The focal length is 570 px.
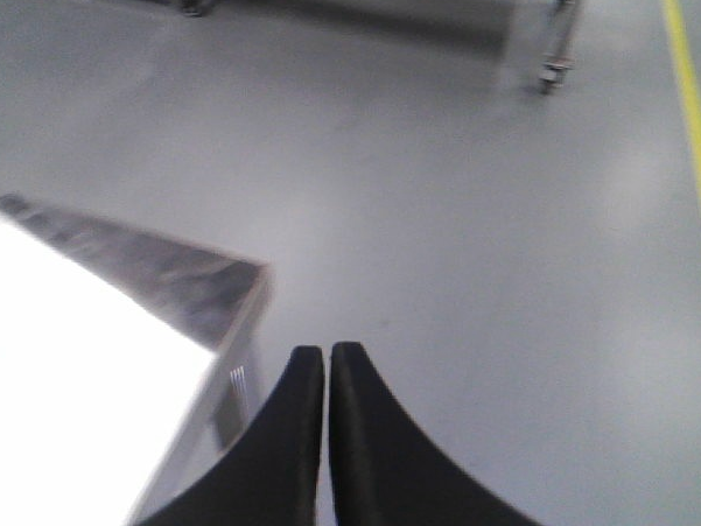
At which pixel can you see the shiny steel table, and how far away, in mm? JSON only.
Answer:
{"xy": [74, 369], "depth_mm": 399}

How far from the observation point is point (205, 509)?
0.072m

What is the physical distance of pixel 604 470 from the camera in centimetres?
113.5

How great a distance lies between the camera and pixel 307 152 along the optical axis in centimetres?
175.5

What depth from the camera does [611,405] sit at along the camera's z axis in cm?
122.9

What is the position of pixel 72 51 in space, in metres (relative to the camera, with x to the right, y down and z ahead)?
(-1.029, -0.783, 2.077)

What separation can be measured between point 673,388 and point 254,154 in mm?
1233

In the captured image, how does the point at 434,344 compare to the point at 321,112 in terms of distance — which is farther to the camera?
the point at 321,112

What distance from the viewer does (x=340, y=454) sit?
0.314 ft

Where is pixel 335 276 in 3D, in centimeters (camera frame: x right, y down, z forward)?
(-3.8, 3.4, 141.6)

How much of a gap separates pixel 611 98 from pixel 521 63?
1.159 ft

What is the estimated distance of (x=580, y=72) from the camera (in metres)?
2.185

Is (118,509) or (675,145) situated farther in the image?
(675,145)

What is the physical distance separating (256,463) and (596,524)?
1164 mm

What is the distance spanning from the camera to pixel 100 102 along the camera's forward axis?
1870 mm

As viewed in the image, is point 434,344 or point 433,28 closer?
point 434,344

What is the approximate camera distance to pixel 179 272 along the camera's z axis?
1.491 ft

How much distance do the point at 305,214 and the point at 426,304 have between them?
1.404 ft
